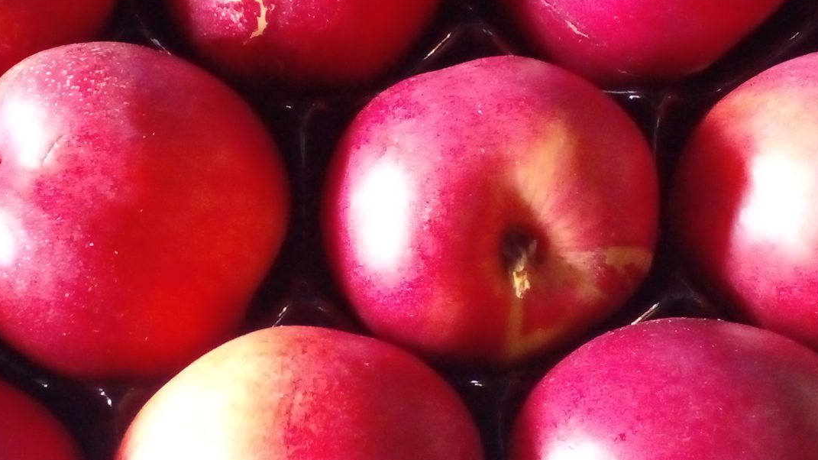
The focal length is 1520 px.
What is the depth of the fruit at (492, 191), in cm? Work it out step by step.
Opposite edges: (323, 210), (659, 210)
True size ≈ 7.2 cm
Apparent size = 659 - 323 = 336 px
Distance = focal length · true size / apparent size = 1520 · 7.2 / 336 = 32.6 cm
